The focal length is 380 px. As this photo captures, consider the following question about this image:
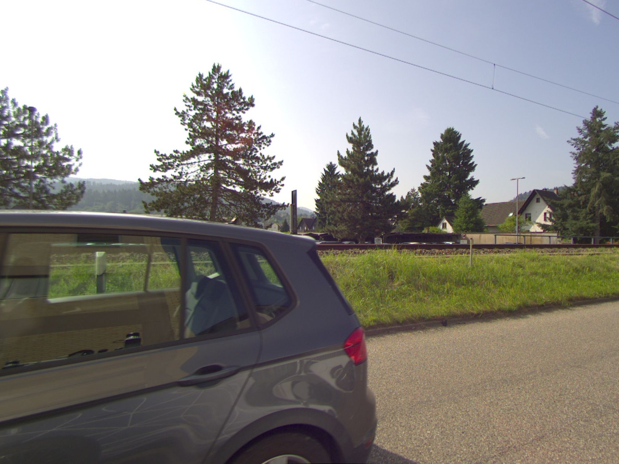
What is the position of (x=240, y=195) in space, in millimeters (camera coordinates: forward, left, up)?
(25840, 4591, 2370)

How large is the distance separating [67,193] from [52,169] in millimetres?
2078

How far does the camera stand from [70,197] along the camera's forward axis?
23.2m

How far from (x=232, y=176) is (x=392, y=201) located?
12.6 meters

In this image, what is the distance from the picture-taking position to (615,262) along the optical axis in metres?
11.8

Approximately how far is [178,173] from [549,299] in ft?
68.3

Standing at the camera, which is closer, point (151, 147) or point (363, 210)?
point (151, 147)

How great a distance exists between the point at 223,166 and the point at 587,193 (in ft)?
152

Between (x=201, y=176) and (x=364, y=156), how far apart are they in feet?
42.0

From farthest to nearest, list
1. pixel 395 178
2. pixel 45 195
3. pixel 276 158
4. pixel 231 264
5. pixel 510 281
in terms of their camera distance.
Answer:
pixel 395 178 → pixel 276 158 → pixel 45 195 → pixel 510 281 → pixel 231 264

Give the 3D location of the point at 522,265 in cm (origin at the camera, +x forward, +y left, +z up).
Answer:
(977, -565, -85)

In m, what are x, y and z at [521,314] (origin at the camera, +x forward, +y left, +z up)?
(7.01, -4.04, -1.51)

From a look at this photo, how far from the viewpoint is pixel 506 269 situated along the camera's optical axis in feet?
30.3

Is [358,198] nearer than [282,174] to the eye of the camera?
No

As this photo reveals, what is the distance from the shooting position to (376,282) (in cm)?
225

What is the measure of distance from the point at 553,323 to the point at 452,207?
76144mm

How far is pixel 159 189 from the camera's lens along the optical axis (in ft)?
78.2

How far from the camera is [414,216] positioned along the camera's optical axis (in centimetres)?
7708

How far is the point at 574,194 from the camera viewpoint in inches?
1989

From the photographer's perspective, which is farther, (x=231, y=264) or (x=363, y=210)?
(x=363, y=210)

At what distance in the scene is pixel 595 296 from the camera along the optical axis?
892 centimetres

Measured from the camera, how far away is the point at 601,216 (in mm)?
49477

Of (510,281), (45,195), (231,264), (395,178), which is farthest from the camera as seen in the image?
(395,178)
